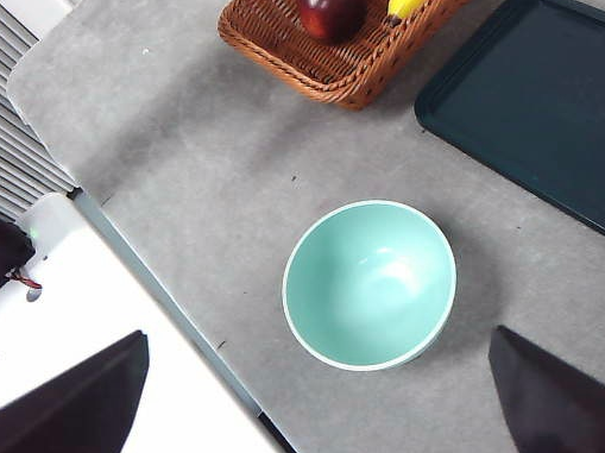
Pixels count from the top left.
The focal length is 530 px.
In the wrist camera view, aligning the jaws with the dark tray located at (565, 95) takes a move of 7.6 in to the right and 0.3 in up.
The range from the camera to the teal bowl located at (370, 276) is 16.1 in.
